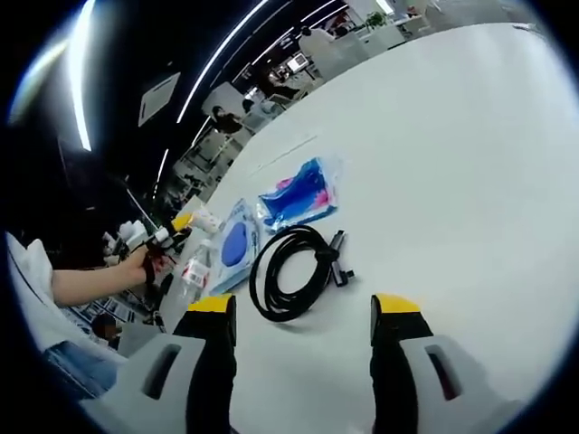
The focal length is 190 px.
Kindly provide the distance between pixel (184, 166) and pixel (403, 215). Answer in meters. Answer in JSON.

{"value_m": 5.855}

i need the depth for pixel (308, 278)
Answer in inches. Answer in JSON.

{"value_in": 7.7}

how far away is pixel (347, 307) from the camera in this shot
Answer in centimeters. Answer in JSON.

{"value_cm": 14.5}

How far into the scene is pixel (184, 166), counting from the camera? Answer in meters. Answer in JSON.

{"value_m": 4.724}

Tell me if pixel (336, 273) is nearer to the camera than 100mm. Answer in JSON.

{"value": false}

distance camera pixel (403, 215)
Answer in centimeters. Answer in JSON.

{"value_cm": 15.9}

